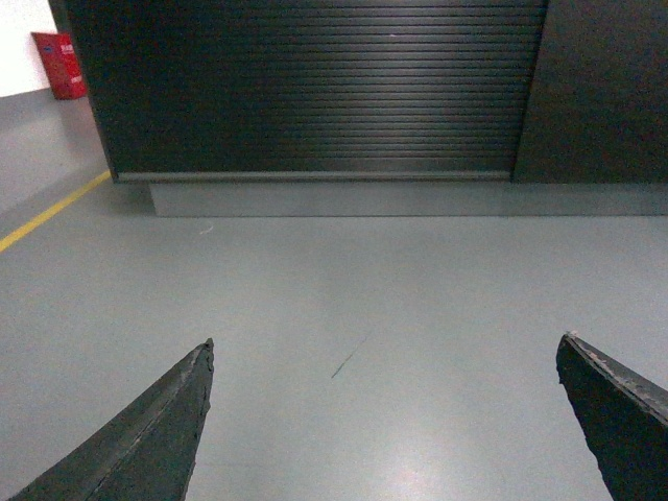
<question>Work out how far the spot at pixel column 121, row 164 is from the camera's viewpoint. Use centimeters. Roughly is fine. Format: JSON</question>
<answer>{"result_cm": 147}</answer>
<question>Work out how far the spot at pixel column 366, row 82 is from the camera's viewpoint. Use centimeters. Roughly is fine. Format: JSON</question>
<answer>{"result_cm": 128}</answer>
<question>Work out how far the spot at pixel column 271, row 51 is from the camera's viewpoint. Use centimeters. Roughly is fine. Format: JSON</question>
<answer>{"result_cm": 125}</answer>
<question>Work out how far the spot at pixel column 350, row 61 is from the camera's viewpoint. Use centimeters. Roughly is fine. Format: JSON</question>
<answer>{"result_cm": 126}</answer>
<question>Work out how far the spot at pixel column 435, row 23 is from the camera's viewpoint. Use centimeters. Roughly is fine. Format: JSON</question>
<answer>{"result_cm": 117}</answer>
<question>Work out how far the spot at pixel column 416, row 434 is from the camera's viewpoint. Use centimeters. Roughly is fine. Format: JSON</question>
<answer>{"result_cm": 74}</answer>
